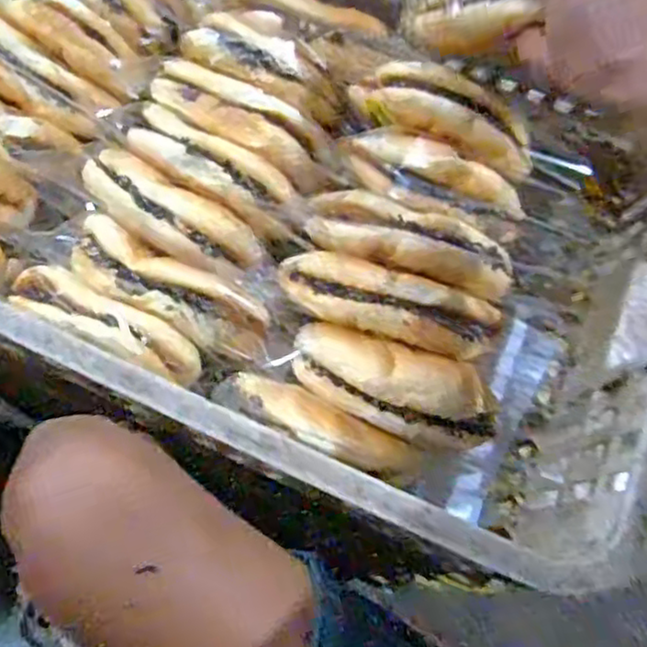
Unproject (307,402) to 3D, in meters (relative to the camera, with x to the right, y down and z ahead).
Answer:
(-0.012, 0.050, 0.456)

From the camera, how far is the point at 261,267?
49.9 centimetres

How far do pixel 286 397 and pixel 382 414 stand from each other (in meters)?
0.061

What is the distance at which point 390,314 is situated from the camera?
0.465 metres

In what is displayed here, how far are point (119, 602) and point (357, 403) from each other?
0.189m

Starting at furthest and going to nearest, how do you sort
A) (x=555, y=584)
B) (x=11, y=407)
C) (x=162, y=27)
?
1. (x=11, y=407)
2. (x=162, y=27)
3. (x=555, y=584)

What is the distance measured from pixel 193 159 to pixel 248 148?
4.4cm

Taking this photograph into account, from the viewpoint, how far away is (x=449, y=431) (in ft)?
1.539

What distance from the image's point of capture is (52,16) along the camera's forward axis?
51.1 cm

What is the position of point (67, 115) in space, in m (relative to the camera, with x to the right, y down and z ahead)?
(-0.194, -0.158, 0.509)

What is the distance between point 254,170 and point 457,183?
142 millimetres

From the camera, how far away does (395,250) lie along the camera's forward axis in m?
0.481

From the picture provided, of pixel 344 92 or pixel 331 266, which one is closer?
pixel 331 266

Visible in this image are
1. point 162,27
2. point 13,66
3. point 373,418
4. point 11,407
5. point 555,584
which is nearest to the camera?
point 555,584

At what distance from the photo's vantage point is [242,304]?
468 millimetres

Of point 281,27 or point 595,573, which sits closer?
point 595,573

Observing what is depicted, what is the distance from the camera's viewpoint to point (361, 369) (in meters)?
0.451

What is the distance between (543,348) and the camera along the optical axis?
21.50 inches

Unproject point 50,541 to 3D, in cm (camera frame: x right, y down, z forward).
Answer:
(-13.2, 10.4, 32.4)

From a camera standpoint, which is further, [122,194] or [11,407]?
[11,407]

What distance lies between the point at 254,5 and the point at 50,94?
0.174 m

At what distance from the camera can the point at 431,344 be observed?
0.469m

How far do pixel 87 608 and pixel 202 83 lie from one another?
363mm
